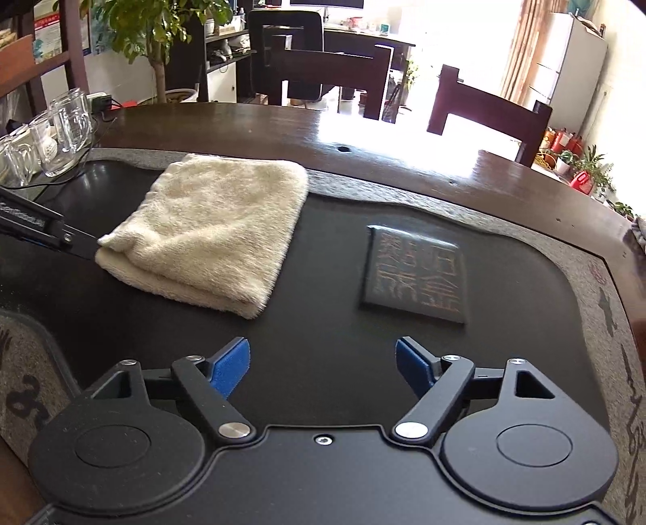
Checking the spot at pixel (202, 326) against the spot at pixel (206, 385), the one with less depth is the spot at pixel (206, 385).
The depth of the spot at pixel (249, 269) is 0.209 meters.
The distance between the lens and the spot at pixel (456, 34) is 2.267 meters.
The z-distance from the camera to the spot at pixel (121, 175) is 0.315 meters.
